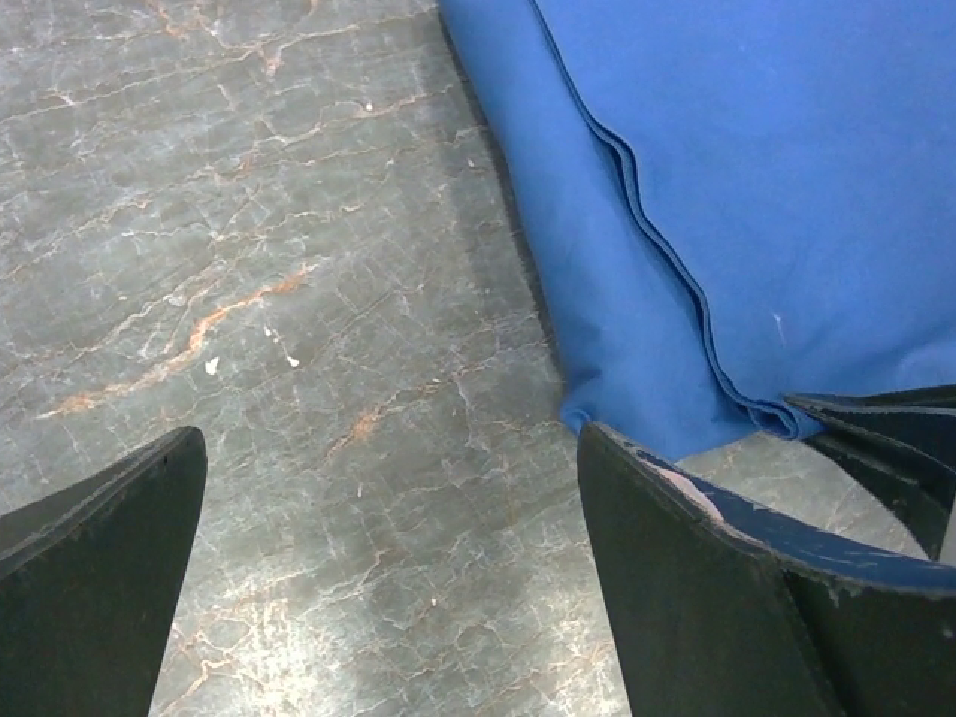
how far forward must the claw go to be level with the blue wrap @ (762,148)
24.1 centimeters.
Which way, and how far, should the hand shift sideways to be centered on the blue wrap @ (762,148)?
Right 21.1 centimeters.
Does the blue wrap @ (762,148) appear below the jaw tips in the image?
No.
